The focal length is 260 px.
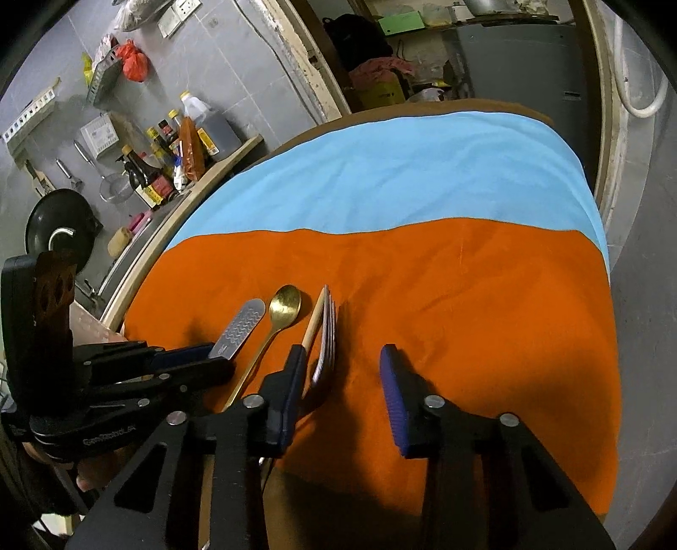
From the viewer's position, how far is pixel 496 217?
0.428 feet

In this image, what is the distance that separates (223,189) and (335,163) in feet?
0.720

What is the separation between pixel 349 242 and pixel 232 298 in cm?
9.9

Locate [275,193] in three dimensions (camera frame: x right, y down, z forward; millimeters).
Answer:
(-66, -94, 248)

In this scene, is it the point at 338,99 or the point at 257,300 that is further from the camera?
the point at 338,99

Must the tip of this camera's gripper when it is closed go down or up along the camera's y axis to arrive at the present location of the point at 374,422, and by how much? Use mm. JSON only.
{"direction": "down", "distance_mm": 22}

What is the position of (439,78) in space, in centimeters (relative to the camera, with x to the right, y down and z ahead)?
(60.5, -126.0, 112.9)

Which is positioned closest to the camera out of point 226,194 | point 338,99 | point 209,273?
point 209,273

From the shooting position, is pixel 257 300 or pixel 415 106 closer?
pixel 257 300

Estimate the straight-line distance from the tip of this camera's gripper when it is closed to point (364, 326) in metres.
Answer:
0.019

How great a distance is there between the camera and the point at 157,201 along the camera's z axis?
0.673 metres

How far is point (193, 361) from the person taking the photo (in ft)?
0.506

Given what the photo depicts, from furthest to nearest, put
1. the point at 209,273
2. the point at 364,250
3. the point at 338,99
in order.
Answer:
the point at 338,99 > the point at 209,273 > the point at 364,250

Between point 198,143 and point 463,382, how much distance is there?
788 millimetres

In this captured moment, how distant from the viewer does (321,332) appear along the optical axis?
13.8cm

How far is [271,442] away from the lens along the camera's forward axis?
0.062 meters

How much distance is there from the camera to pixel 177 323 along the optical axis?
0.683 feet

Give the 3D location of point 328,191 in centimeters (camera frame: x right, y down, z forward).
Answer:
(-1.0, -8.0, 21.1)

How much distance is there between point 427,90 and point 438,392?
5.308 ft

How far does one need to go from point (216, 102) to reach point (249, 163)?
23.0 centimetres

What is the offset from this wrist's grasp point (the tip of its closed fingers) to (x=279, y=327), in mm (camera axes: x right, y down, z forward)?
(-37, -11, 24)

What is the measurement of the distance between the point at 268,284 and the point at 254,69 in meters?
0.620

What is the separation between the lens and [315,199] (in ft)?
0.700

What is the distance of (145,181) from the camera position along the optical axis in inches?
24.26

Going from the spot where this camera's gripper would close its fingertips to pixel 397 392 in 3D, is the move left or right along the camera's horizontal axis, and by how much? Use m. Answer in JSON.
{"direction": "right", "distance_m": 0.019}

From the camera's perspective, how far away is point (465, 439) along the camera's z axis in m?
0.061

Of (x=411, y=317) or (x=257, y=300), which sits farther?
(x=257, y=300)
